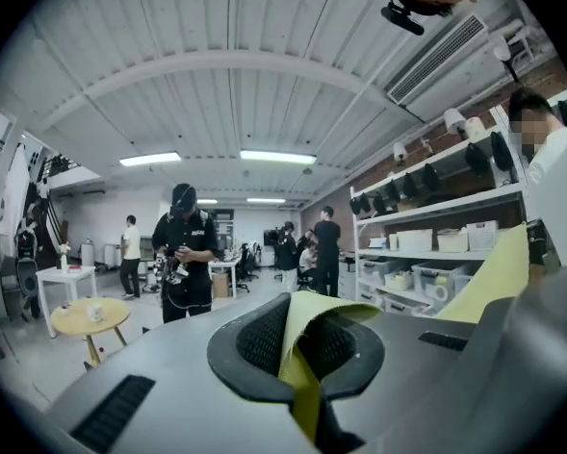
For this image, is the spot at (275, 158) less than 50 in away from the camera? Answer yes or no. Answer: no
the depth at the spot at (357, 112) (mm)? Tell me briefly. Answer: The z-distance from the camera to the spot at (357, 112) is 1524 mm.
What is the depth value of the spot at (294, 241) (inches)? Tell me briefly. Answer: The camera is separated from the spot at (294, 241) by 97.3 in.
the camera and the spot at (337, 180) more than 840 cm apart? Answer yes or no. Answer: no
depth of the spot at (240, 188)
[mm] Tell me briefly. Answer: From the viewpoint of this photo, the spot at (240, 188) is 4335 mm away.
